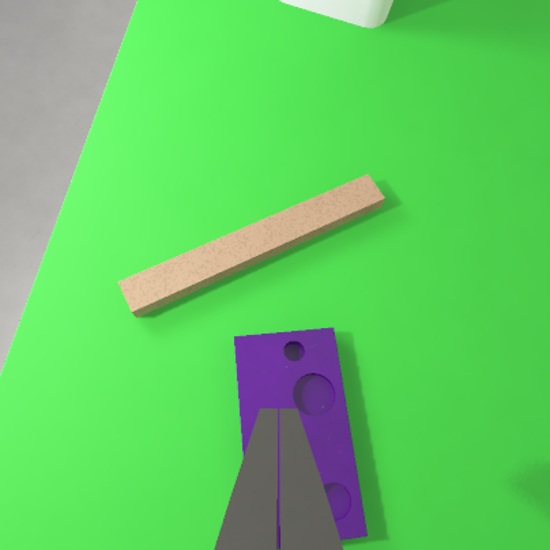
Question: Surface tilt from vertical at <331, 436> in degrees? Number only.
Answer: 90

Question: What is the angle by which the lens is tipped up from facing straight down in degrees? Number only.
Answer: 25

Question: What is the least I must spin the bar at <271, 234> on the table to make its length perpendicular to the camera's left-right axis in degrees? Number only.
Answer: 58

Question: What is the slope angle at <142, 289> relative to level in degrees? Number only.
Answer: 0

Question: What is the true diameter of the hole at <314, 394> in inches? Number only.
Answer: 1

